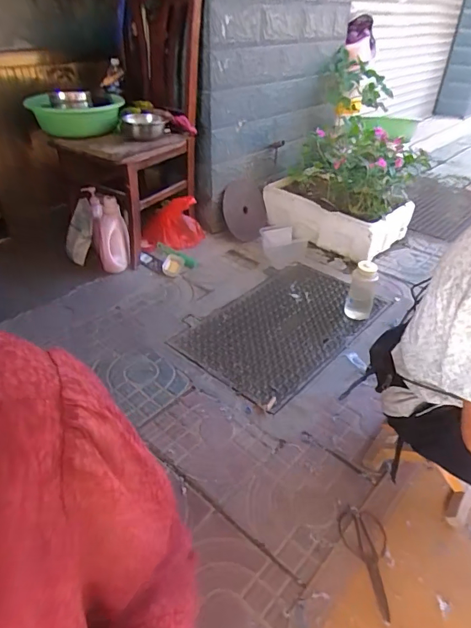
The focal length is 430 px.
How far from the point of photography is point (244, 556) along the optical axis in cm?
86.9

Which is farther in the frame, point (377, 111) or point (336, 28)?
point (377, 111)

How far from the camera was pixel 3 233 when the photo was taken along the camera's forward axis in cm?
164.8

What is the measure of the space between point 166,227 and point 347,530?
50.37 inches

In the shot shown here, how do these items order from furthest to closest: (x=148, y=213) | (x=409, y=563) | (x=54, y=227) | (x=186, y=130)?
(x=148, y=213) → (x=54, y=227) → (x=186, y=130) → (x=409, y=563)

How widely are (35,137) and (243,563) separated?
141.5 cm

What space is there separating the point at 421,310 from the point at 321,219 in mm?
1148

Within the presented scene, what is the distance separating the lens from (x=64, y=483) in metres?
0.21

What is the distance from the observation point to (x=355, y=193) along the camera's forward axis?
1.85 meters

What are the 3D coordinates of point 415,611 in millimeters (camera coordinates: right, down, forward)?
(336, 556, 801)

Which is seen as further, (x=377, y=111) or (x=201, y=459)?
(x=377, y=111)

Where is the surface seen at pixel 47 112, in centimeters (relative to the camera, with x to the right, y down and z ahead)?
(-57.7, -61.6, 131.3)

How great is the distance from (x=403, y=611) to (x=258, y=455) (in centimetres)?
42.3

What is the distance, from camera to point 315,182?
2089mm

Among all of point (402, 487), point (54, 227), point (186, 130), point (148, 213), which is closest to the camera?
point (402, 487)

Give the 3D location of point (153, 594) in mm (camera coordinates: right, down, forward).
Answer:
(-61, 208, 318)

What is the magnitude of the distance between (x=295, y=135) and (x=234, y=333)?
1.12 meters

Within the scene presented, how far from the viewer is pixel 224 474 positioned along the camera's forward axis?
101.9 centimetres

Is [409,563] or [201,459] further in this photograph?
[201,459]

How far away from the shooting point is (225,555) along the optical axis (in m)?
0.87

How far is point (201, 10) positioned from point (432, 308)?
1168 millimetres

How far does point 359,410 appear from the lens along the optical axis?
46.75 inches

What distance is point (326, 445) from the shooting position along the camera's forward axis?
1099 millimetres
